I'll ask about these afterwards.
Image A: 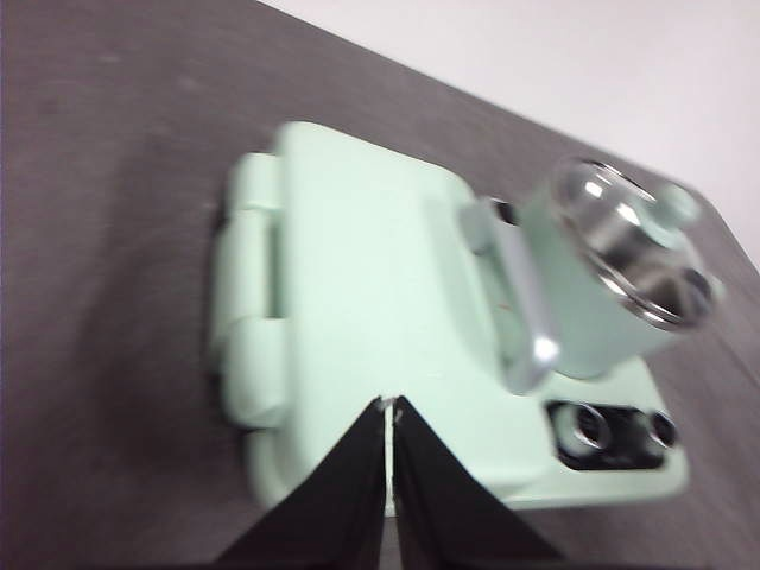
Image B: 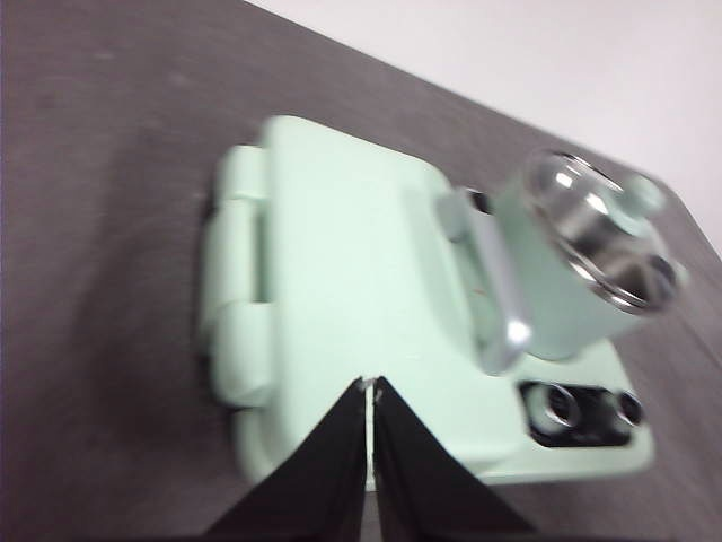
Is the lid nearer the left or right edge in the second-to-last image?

right

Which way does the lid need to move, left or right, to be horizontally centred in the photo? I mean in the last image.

left

